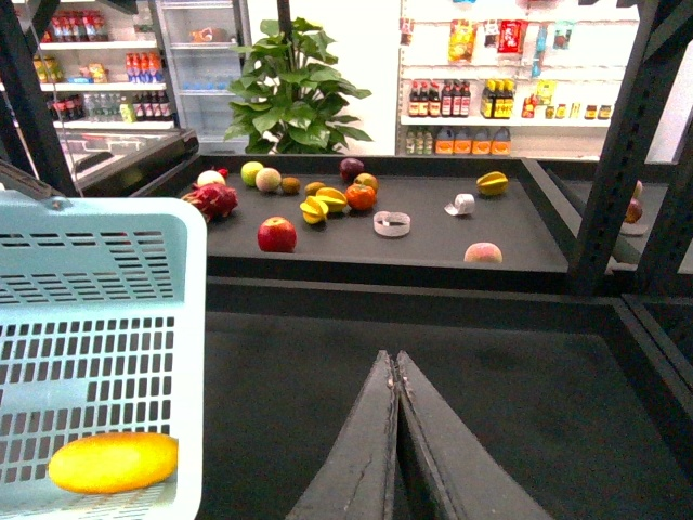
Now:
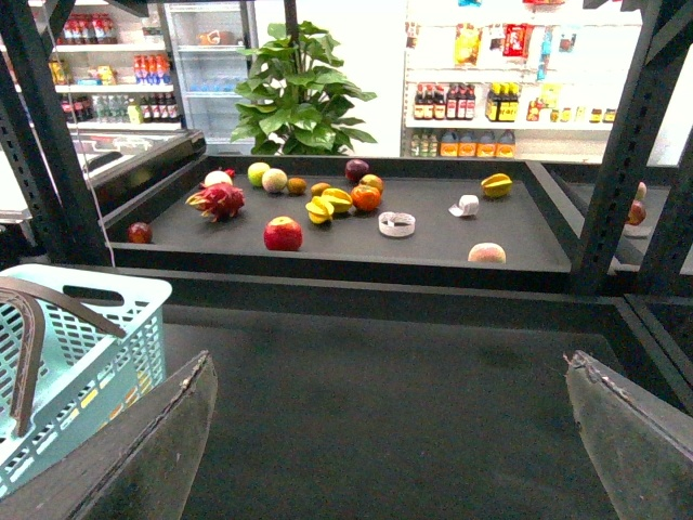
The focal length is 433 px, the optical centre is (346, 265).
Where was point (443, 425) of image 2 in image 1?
hidden
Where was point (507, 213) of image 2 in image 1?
[503, 212]
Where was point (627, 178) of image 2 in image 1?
[625, 176]
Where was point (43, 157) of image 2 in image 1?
[29, 157]
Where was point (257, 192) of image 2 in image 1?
[250, 192]
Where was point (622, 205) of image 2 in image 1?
[619, 204]
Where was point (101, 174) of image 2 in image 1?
[91, 175]
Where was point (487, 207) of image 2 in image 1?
[483, 206]
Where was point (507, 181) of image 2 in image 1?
[503, 179]
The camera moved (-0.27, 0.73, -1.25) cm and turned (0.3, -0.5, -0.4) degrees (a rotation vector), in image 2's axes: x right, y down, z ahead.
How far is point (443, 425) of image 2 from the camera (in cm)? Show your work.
Match in image 1: hidden, so can't triangulate
Depth by eye ≈ 60.9 cm
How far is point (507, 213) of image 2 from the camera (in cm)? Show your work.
Match in image 1: (503, 212)
Lens distortion: small
Without the rotation = (503, 212) rotated by (-0.3, 0.5, 0.4) degrees = (508, 215)
Shift in y = 215 - 213 = 2 px, too small to triangulate
Depth by eye ≈ 120.3 cm
